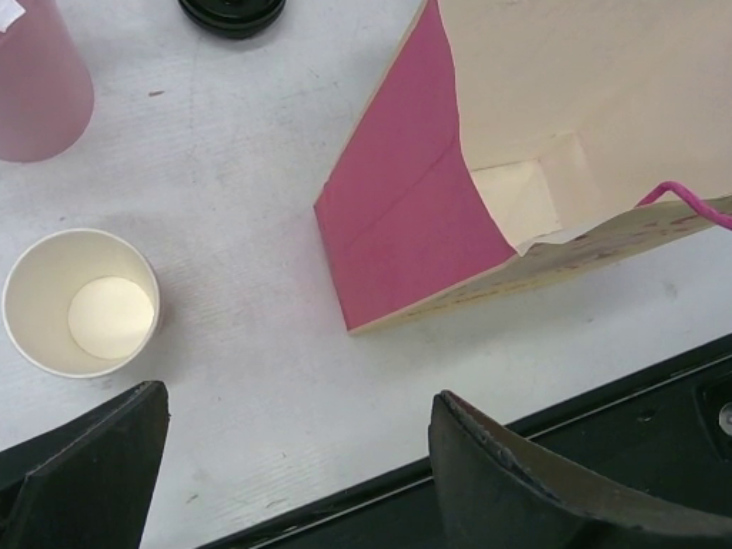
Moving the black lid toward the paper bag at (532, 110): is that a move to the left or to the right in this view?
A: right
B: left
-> A
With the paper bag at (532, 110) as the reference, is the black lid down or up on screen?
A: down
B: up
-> B
